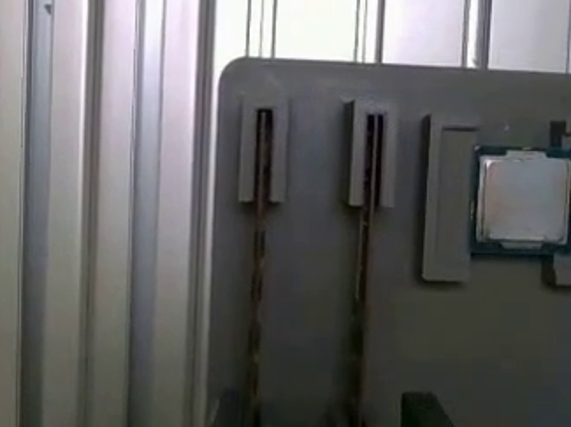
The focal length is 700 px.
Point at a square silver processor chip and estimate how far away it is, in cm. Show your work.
Location: (524, 194)
Endpoints: (522, 252), (526, 150)
Apparent size = √((526 - 522)² + (252 - 150)²) = 102 px
True size ≈ 3.5 cm
Depth = focal length × true size / apparent size = 700 × 3.5 / 102 = 24.0 cm
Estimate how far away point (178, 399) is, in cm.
25.5
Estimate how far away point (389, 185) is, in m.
0.233
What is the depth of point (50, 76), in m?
0.248
